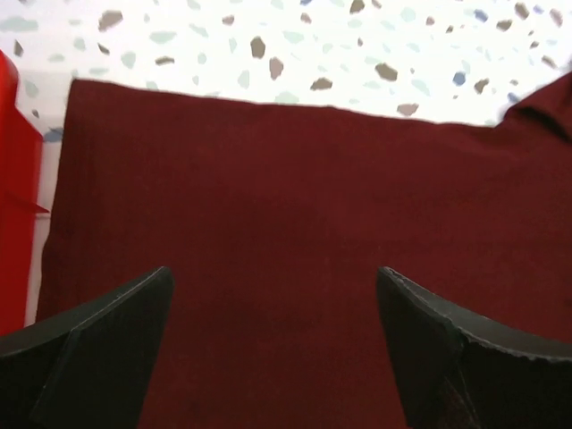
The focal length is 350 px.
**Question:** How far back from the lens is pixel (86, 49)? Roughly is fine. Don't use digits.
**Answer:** twenty-six centimetres

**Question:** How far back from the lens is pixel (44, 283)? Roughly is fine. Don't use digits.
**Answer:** twenty-two centimetres

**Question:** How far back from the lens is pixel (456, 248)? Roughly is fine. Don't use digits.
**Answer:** twenty-seven centimetres

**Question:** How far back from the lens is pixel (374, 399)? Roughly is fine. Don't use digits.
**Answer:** twenty-three centimetres

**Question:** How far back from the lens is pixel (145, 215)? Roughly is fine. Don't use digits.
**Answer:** twenty-three centimetres

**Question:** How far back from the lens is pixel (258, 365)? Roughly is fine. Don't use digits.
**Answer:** twenty-three centimetres

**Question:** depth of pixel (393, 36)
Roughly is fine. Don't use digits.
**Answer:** thirty-one centimetres

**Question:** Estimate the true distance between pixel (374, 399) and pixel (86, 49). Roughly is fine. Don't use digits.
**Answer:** thirty-three centimetres

